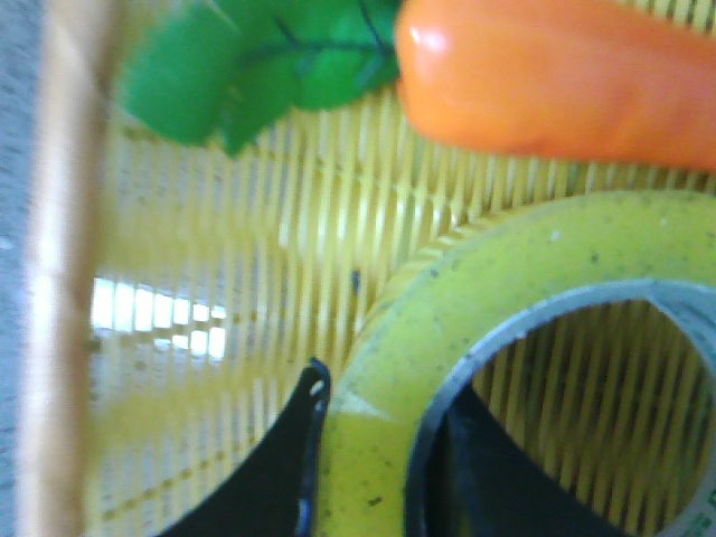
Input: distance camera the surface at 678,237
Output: 9.5 cm.
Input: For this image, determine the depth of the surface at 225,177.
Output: 14.3 cm.
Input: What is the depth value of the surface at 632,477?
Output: 16.3 cm.
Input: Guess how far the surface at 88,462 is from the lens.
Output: 12.5 cm.
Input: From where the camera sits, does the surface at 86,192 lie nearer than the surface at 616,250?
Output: No.
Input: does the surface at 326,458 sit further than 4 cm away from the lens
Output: Yes.
